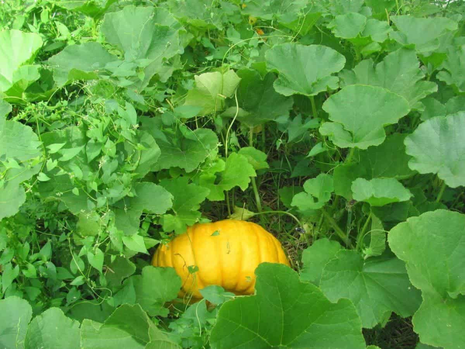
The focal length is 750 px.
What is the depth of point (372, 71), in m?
2.23
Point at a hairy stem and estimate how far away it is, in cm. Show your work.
Location: (253, 178)
Opposite edges: (250, 127), (259, 211)
Span in pixels = √((259 − 250)² + (211 − 127)²) = 84 px
Physical span ≈ 26.6 cm
Distance from the camera = focal length × physical span / span in pixels = 750 × 26.6 / 84 = 237.5 cm
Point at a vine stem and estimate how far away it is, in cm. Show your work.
Location: (226, 144)
Opposite edges: (228, 214), (235, 90)
Span in pixels = √((235 − 228)² + (214 − 90)²) = 124 px
Physical span ≈ 37.8 cm
Distance from the camera = focal length × physical span / span in pixels = 750 × 37.8 / 124 = 228.6 cm
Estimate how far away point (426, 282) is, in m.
1.84
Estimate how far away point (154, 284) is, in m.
2.03
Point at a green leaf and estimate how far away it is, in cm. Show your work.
Location: (370, 285)
Opposite edges: (323, 269), (420, 302)
Span in pixels = √((420 − 323)² + (302 − 269)²) = 102 px
Physical span ≈ 26.5 cm
Distance from the camera = focal length × physical span / span in pixels = 750 × 26.5 / 102 = 194.9 cm
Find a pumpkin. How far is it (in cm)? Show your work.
Location: (220, 256)
Opposite edges: (152, 263), (282, 248)
Span in pixels = √((282 − 152)² + (263 − 248)²) = 131 px
Physical span ≈ 37.9 cm
Distance from the camera = focal length × physical span / span in pixels = 750 × 37.9 / 131 = 217.0 cm
